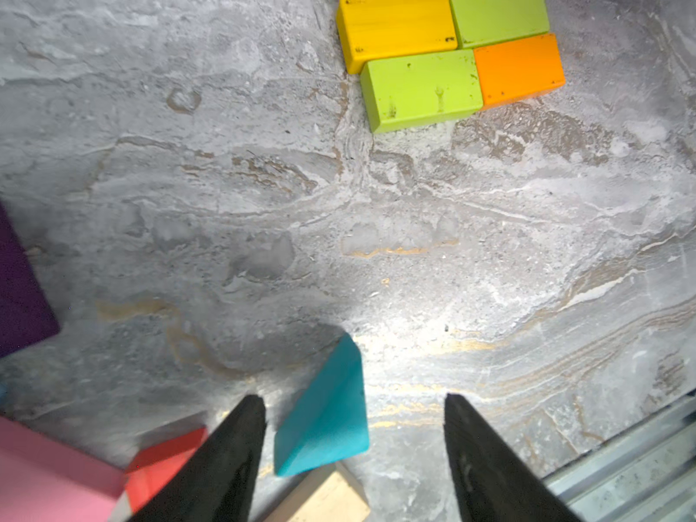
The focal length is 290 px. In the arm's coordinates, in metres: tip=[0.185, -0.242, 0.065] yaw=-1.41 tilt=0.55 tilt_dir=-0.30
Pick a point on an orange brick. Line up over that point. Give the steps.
Orange brick: at (519, 66)
Going straight down, the gripper lands at: (328, 357)
Gap right in the image ≈ 0.105 m
Gap up in the image ≈ 0.144 m
Image right, in the arm's axes = (cos(yaw), sin(yaw)) = (cos(-1.41), sin(-1.41)) = (0.160, -0.987)
Image up, in the arm's axes = (-sin(yaw), cos(yaw)) = (0.987, 0.160)
Move = gap right × image right + gap up × image up = 0.105 × (0.160, -0.987) + 0.144 × (0.987, 0.160) = (0.159, -0.081) m
Goal = tip + move = (0.185, -0.242) + (0.159, -0.081) = (0.344, -0.323) m
Distance to move = √(0.159² + (-0.081)²) = 0.178 m
Already lined up (within 0.02 m)? 0.178 ≥ 0.02, so no
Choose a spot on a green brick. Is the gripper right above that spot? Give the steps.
Green brick: at (420, 89)
Going straight down, the gripper lands at: (328, 357)
Gap right in the image ≈ 0.046 m
Gap up in the image ≈ 0.125 m
Image right, in the arm's axes = (cos(yaw), sin(yaw)) = (cos(-1.41), sin(-1.41)) = (0.160, -0.987)
Image up, in the arm's axes = (-sin(yaw), cos(yaw)) = (0.987, 0.160)
Move = gap right × image right + gap up × image up = 0.046 × (0.160, -0.987) + 0.125 × (0.987, 0.160) = (0.131, -0.025) m
Goal = tip + move = (0.185, -0.242) + (0.131, -0.025) = (0.316, -0.267) m
Distance to move = √(0.131² + (-0.025)²) = 0.133 m
Lined up (within 0.02 m)? 0.133 ≥ 0.02, so no
